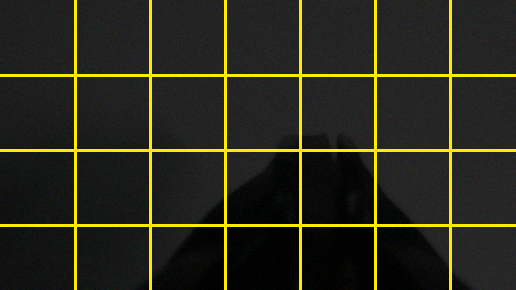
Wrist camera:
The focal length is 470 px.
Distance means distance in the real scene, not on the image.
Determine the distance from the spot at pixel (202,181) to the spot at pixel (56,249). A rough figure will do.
Roughly 5 cm in a straight line.
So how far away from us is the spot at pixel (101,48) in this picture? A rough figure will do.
Roughly 17 cm from the viewpoint.
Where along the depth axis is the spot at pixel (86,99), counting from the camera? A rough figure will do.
The spot at pixel (86,99) sits about 17 cm away.
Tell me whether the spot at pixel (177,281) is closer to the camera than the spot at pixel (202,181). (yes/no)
yes
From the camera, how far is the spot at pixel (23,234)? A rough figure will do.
16 cm from the camera.
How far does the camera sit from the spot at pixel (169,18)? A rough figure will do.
The camera is 17 cm from the spot at pixel (169,18).
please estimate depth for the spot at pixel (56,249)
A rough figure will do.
The spot at pixel (56,249) sits about 16 cm away.
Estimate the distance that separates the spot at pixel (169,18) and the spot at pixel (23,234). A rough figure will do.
Best guess: 9 cm.
